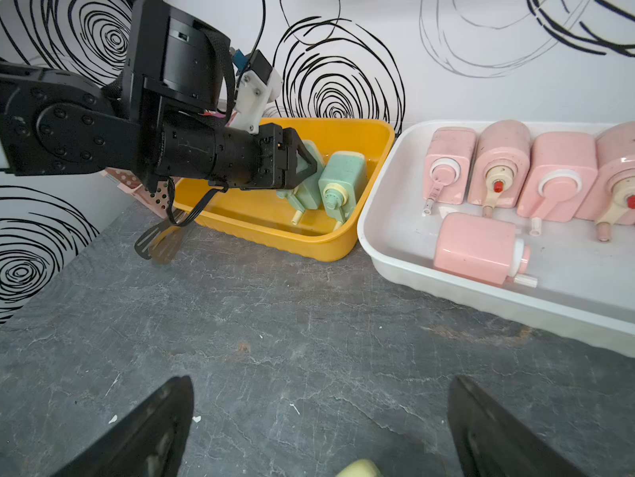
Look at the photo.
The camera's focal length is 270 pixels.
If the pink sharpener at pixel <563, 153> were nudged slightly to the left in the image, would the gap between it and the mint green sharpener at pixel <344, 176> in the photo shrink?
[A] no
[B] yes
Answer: B
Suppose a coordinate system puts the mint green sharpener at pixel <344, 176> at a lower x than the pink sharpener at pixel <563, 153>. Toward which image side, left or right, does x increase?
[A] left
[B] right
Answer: B
